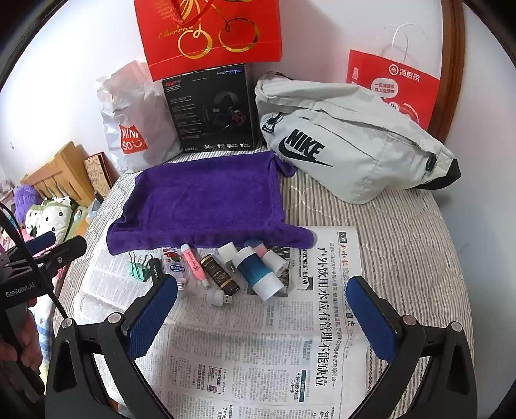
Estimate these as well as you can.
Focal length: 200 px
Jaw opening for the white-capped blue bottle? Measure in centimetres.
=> My estimate is 3.3 cm.
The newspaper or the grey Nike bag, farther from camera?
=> The grey Nike bag sits farther back.
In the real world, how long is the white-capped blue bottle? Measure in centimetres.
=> I'd put the white-capped blue bottle at 7.4 cm.
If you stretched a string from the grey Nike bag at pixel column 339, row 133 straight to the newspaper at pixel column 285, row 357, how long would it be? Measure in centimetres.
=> Estimated: 35.5 cm.
